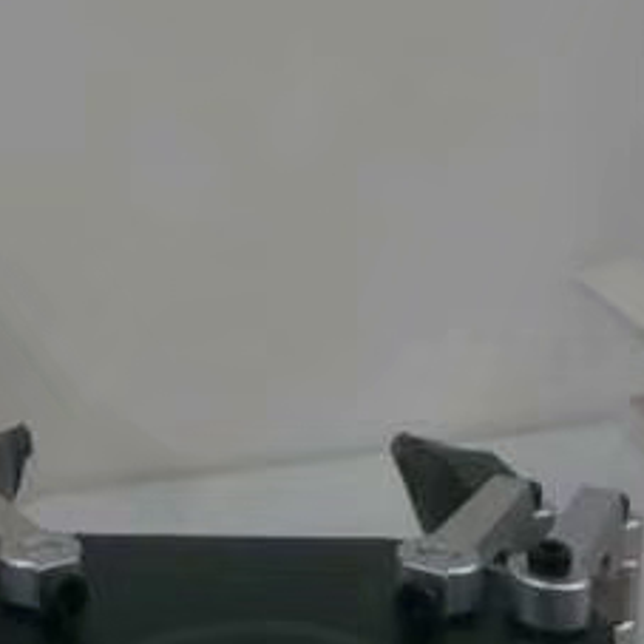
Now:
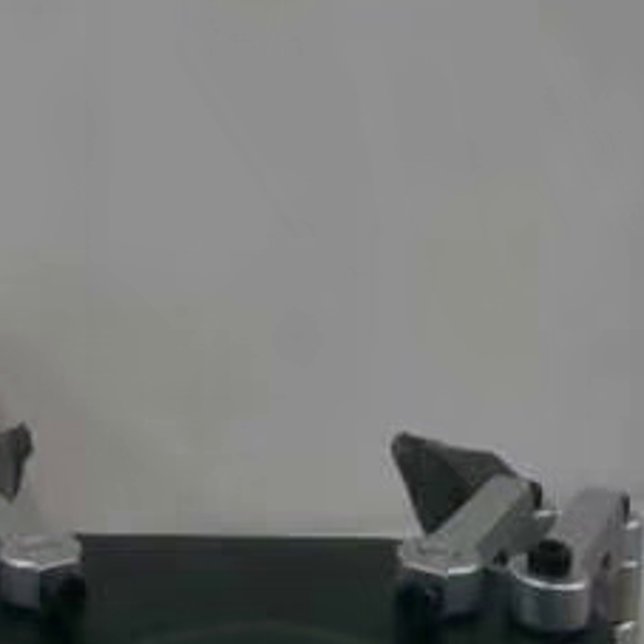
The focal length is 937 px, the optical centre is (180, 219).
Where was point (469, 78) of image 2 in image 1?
[396, 17]
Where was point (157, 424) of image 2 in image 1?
[93, 365]
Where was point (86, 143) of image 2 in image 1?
[17, 86]
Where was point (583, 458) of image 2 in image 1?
[506, 390]
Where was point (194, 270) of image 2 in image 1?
[127, 213]
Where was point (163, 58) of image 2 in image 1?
out of view
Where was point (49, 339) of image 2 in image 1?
out of view
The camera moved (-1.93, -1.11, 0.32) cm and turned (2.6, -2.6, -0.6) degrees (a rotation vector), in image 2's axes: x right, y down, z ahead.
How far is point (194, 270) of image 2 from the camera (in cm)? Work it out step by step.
Match in image 1: (127, 213)
Lens distortion: small
Corrected for the turn = (127, 213) rotated by (-2.6, 2.6, 0.6) degrees = (169, 255)
Shift in x = 169 − 194 = -25 px
Pixels from centre = 169 − 180 = -11 px
Depth = (focal length × move right − pixels from centre × move ahead) ÷ shift = (937 × (-1.93) − (-11) × 0.32) ÷ (-25) = (-1808.41 − (-3.52)) ÷ (-25) = -1804.89 ÷ (-25) = 72.2 cm
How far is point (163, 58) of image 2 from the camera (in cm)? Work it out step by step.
Match in image 1: out of view, so can't triangulate
Depth ≈ 69.7 cm
